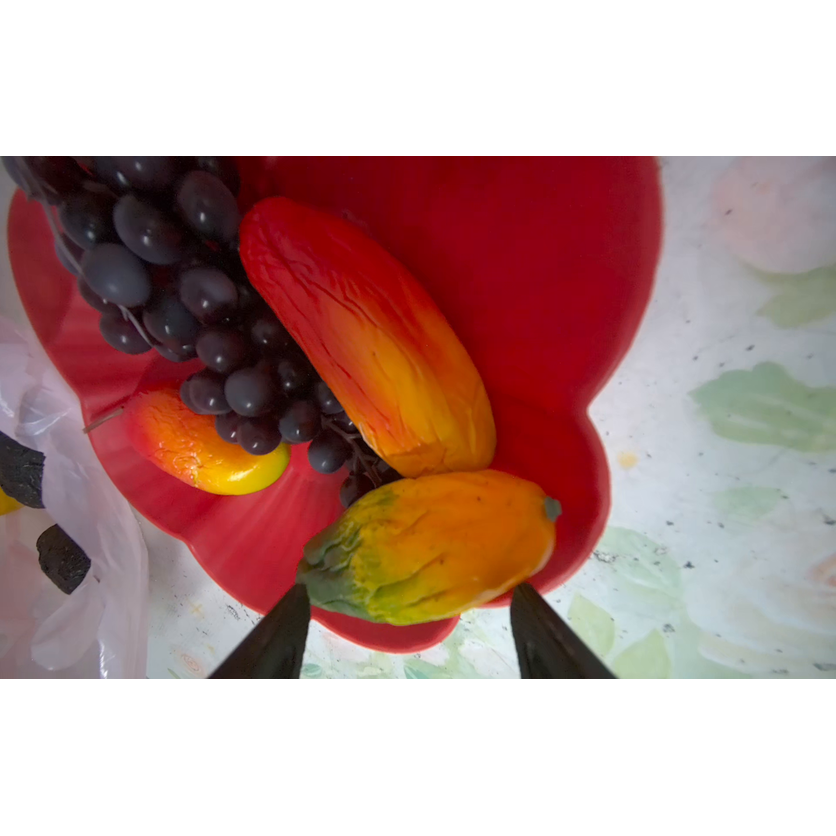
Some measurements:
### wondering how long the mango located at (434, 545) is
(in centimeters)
Looks like 9.4 cm.

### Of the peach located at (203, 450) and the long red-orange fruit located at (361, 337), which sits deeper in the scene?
The peach.

